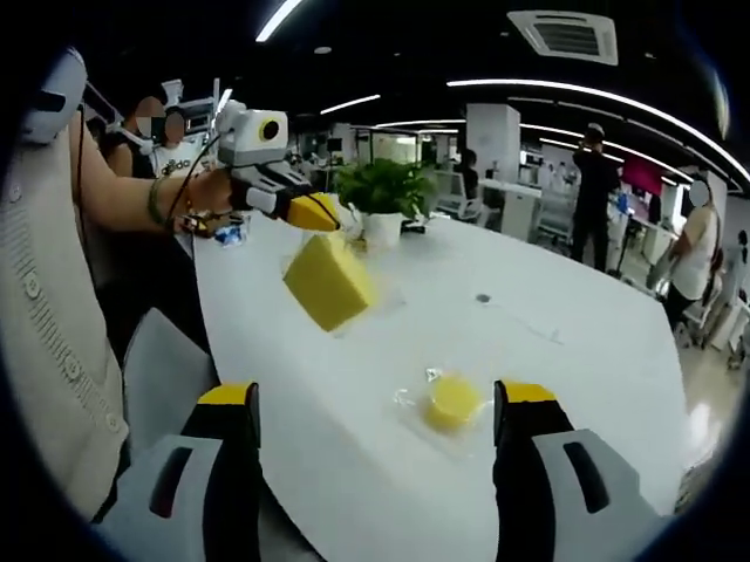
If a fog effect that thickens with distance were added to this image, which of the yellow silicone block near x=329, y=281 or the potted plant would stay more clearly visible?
The yellow silicone block
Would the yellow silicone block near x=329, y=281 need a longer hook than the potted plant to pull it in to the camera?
No
